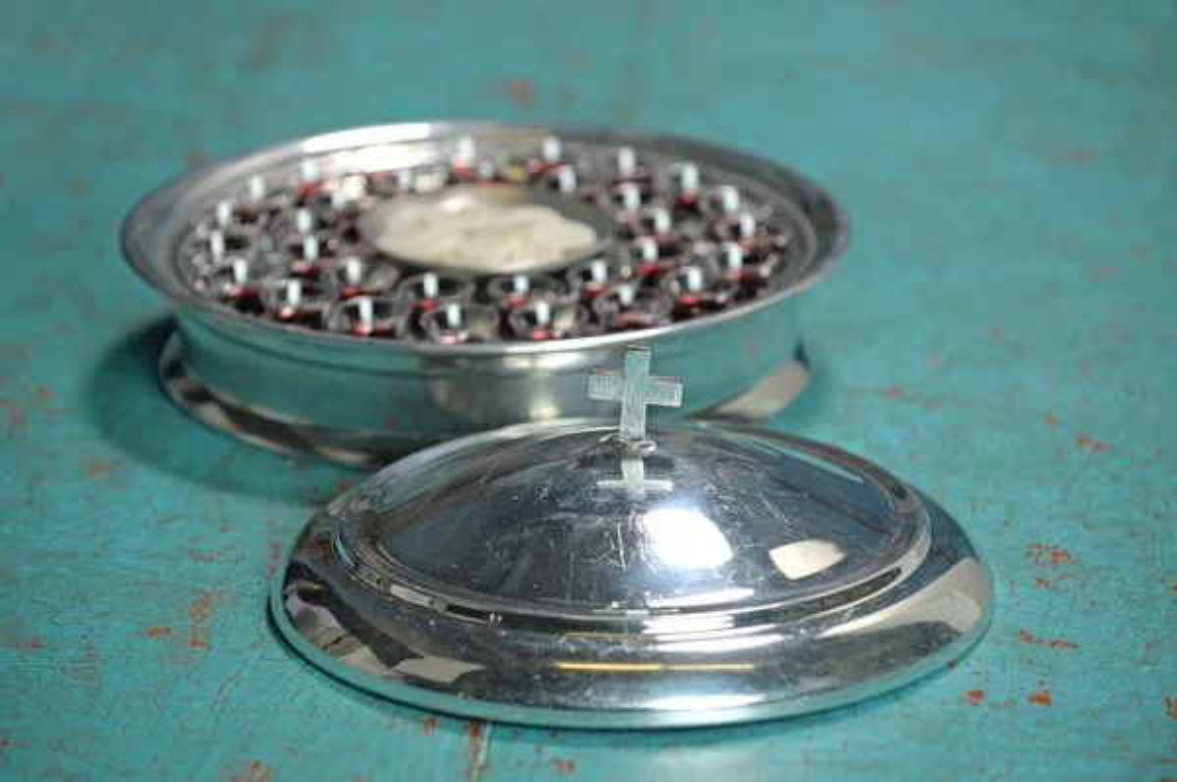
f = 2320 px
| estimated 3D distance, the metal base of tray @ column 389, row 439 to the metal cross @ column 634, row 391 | 15.0 cm. |
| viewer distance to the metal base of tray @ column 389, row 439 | 96.0 cm. |
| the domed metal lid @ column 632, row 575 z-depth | 80.4 cm. |
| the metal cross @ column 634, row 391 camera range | 84.9 cm. |
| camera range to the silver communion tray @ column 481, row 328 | 100.8 cm. |
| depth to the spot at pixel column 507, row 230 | 106.2 cm. |
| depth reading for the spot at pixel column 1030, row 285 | 118.5 cm. |
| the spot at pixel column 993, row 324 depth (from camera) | 113.3 cm. |
